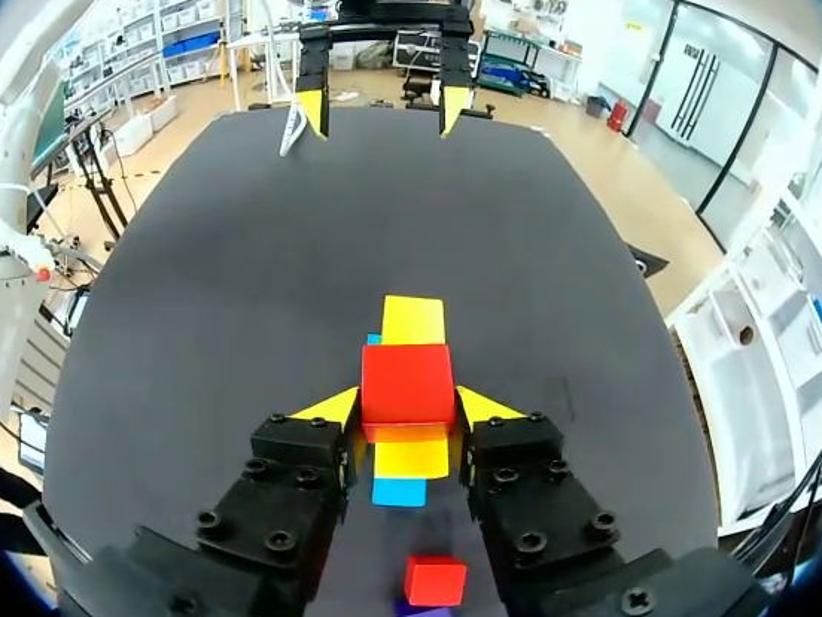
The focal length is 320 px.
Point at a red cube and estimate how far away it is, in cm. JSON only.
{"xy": [407, 377], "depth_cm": 9.8}
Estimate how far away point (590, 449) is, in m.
0.200
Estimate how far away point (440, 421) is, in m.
0.091
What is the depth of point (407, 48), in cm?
291.4
